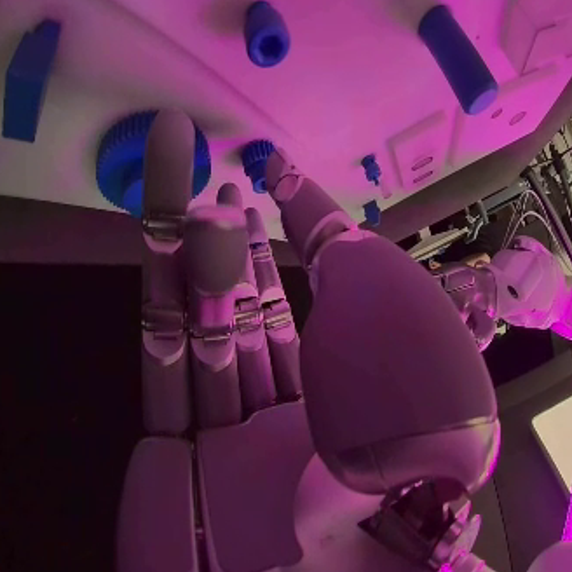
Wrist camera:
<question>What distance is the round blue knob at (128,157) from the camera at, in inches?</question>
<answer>3.5 inches.</answer>
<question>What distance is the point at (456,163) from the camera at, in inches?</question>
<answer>8.7 inches.</answer>
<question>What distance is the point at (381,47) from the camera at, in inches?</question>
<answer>2.9 inches.</answer>
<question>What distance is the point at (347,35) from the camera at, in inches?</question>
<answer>2.7 inches.</answer>
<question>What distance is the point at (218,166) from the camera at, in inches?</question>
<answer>5.4 inches.</answer>
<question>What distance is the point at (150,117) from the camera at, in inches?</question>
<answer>3.3 inches.</answer>
